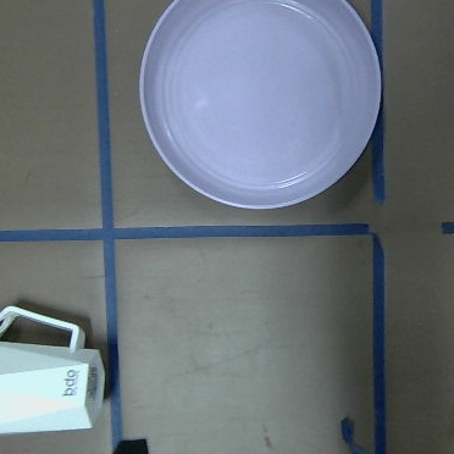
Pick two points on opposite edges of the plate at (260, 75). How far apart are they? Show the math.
Physical span ≈ 20.0 cm
Edge pixels: (139, 86), (380, 86)
Apparent span = 380 - 139 = 241 px
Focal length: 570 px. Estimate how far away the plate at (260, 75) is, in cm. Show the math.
Depth = focal length · physical span / apparent span = 570 · 20.0 / 241 = 47.3 cm
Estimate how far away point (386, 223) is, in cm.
50.2
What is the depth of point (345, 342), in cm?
51.1
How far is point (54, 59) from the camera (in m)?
0.49
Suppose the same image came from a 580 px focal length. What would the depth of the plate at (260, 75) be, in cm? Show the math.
Depth = focal length · physical span / apparent span = 580 · 20.0 / 241 = 48.1 cm
